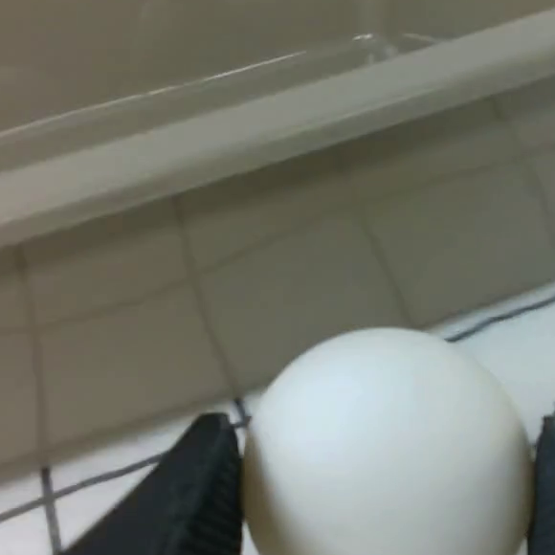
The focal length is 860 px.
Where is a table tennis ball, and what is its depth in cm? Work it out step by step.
Position in the image: (387, 450)
Endpoints: (244, 464), (531, 464)
Apparent size = 531 - 244 = 287 px
Actual size ≈ 3.8 cm
Depth = focal length * actual size / apparent size = 860 * 3.8 / 287 = 11.4 cm
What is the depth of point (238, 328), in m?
0.169
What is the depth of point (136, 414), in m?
0.184
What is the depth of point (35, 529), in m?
0.187
